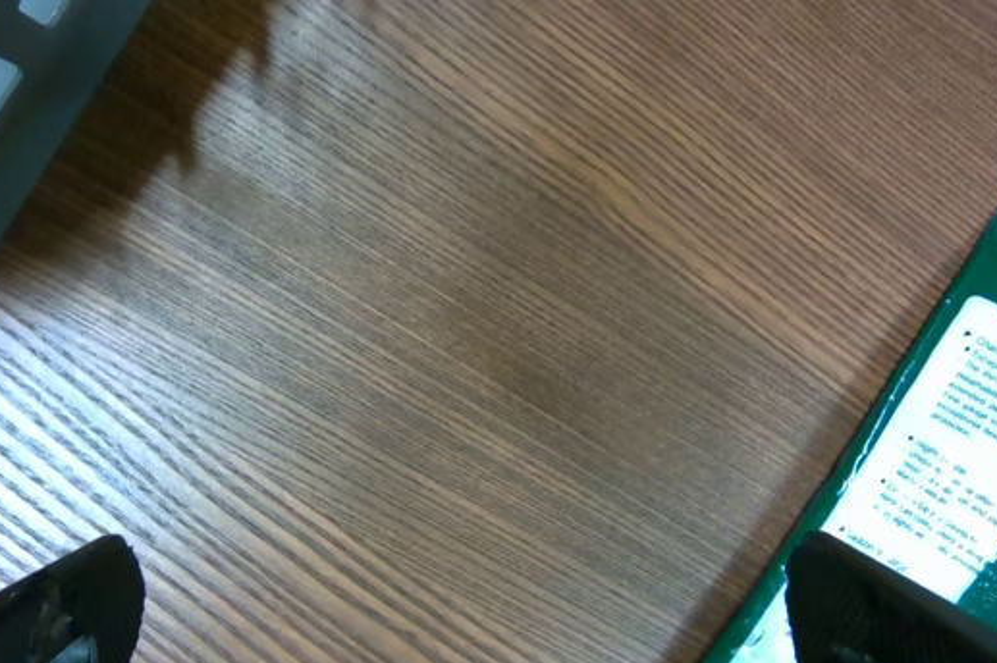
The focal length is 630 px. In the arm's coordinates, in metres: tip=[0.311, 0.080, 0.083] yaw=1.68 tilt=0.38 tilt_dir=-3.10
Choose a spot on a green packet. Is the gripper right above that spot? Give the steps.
Green packet: pixel (949, 494)
Going straight down, the gripper lands at: (457, 437)
Error right in the picture: about 0.146 m
Error up in the picture: about -0.015 m
Picture right, in the arm's axes = (cos(yaw), sin(yaw)) = (cos(1.68), sin(1.68)) = (-0.109, 0.994)
Picture up, in the arm's axes = (-sin(yaw), cos(yaw)) = (-0.994, -0.109)
Move = error right * picture right + error up * picture up = 0.146 * (-0.109, 0.994) + (-0.015) * (-0.994, -0.109) = (-0.001, 0.147) m
New position = tip + move = (0.311, 0.080) + (-0.001, 0.147) = (0.310, 0.227) m
Distance to move = sqrt((-0.001)^2 + 0.147^2) = 0.147 m
Lined up (within 0.02 m)? 0.147 >= 0.02, so no
